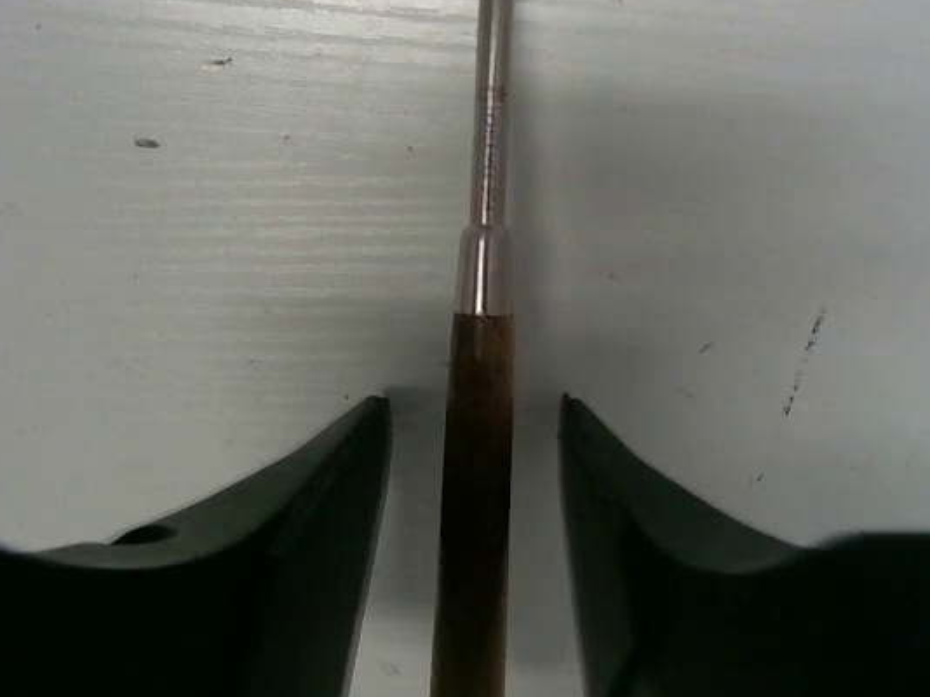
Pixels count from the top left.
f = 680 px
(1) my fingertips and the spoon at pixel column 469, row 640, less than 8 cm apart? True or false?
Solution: True
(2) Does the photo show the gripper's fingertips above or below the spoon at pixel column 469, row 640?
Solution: Above
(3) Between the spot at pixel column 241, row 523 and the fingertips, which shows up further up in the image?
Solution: The fingertips
